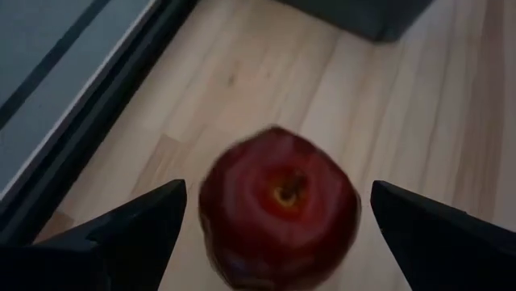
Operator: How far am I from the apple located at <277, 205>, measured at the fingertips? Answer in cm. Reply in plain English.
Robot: 1.8cm.
